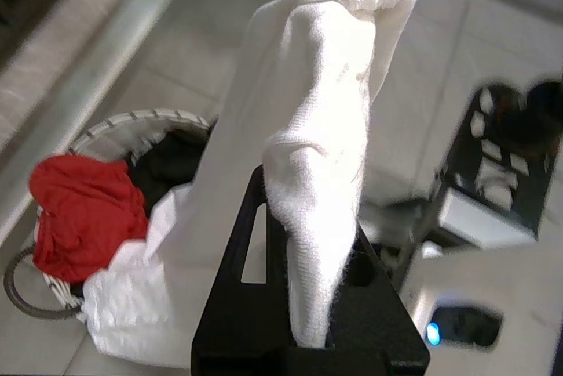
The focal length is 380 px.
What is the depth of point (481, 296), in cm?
35.3
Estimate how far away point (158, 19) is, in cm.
106.4
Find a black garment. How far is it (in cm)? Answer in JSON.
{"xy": [164, 169], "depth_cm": 64.1}
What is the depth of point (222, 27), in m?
1.143
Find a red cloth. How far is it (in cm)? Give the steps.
Position in the image: (84, 192)
Edges: (38, 220), (144, 214)
Apparent span = sqrt((144 - 38)^2 + (220 - 214)^2) = 106 px
Physical span: about 16.6 cm
Depth = focal length * physical span / apparent span = 380 * 16.6 / 106 = 59.5 cm
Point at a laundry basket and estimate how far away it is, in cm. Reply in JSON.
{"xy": [131, 131], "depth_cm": 69.1}
